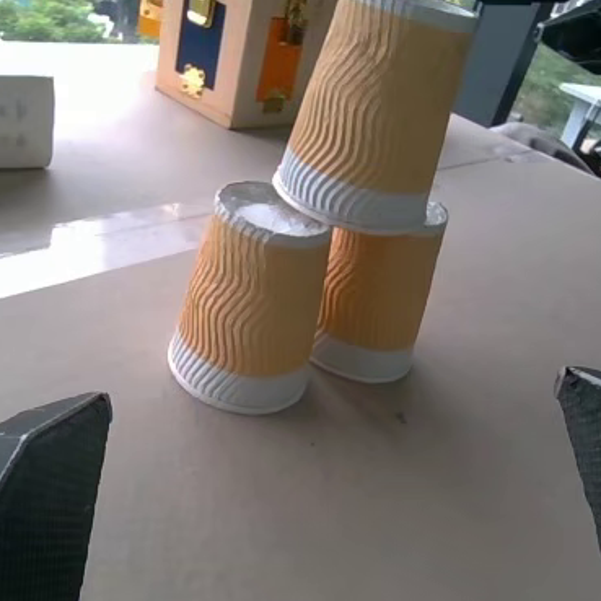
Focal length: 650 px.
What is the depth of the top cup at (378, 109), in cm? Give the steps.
Real size ≈ 5.8 cm
Edge pixels: (306, 91), (445, 127)
Size in pixels = √((445 − 306)² + (127 − 91)²) = 144 px
Depth = focal length × real size ÷ size in pixels = 650 × 5.8 ÷ 144 = 26.2 cm
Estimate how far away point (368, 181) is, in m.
0.258
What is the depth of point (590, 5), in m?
0.290
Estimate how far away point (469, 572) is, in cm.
24.2
